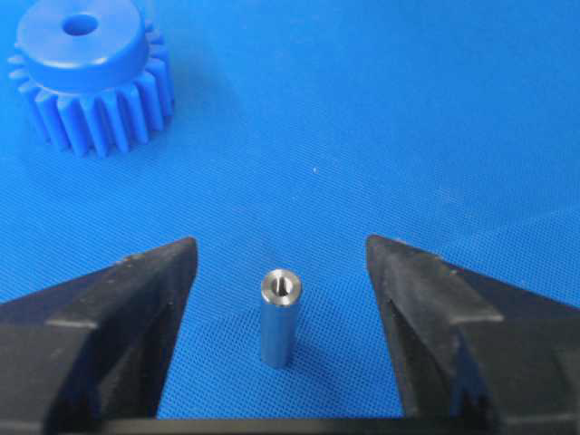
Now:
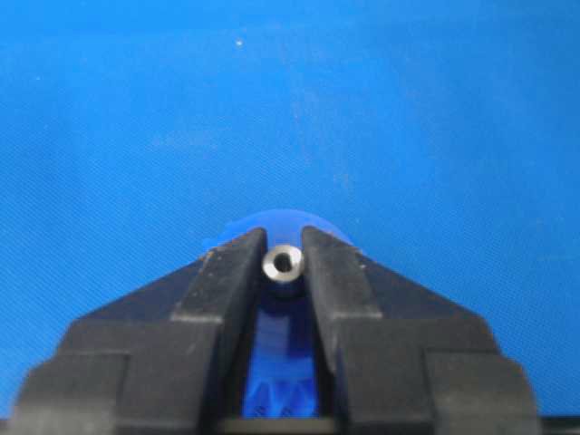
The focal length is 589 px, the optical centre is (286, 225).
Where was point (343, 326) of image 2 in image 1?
on the gripper
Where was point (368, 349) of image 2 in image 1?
on the gripper
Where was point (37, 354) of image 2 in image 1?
out of view
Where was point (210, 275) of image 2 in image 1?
on the gripper
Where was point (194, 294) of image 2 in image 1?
on the gripper
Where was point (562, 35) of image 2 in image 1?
out of view
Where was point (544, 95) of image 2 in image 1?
out of view
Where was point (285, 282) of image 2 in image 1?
moved
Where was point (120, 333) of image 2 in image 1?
on the gripper
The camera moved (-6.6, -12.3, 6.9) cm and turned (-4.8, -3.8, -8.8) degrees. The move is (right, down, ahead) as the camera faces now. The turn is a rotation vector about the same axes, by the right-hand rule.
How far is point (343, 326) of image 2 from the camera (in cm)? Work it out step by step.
Match in image 1: it moves with the camera, so can't triangulate
Depth: about 8.4 cm
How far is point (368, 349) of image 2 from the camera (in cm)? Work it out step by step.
Match in image 1: it moves with the camera, so can't triangulate
Depth: about 7.9 cm
